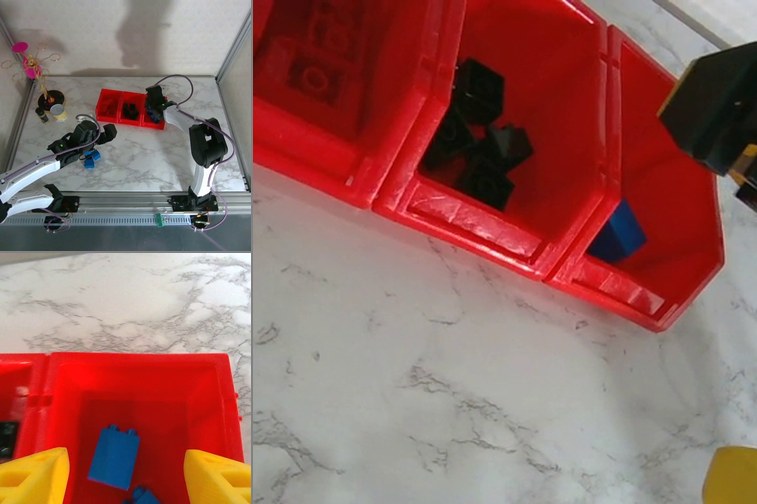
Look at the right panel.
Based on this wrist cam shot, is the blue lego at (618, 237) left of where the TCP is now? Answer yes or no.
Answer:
no
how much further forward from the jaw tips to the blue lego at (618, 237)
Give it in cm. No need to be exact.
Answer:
28 cm
